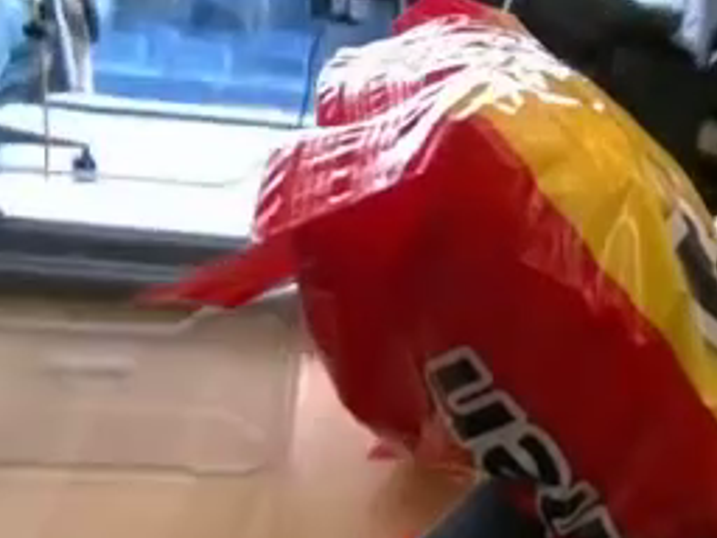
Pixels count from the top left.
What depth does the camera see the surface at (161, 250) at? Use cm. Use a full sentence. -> The camera sees the surface at (161, 250) at a depth of 62.3 centimetres.
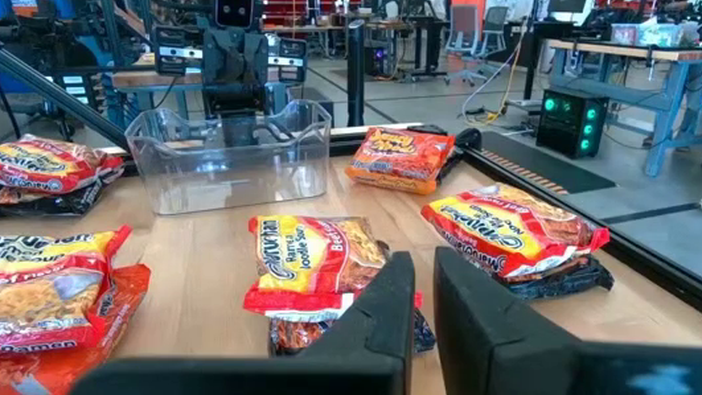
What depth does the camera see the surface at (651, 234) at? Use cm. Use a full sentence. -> The camera sees the surface at (651, 234) at a depth of 209.2 centimetres.
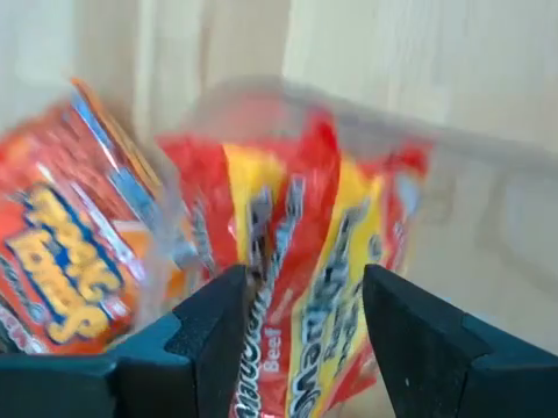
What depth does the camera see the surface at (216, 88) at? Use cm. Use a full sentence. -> The camera sees the surface at (216, 88) at a depth of 24.7 centimetres.
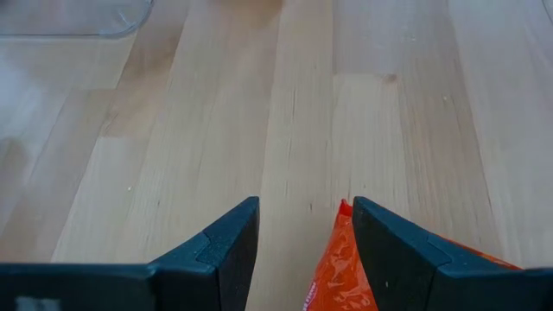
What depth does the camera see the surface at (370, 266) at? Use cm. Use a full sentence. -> The camera sees the surface at (370, 266) at a depth of 8.9 centimetres.
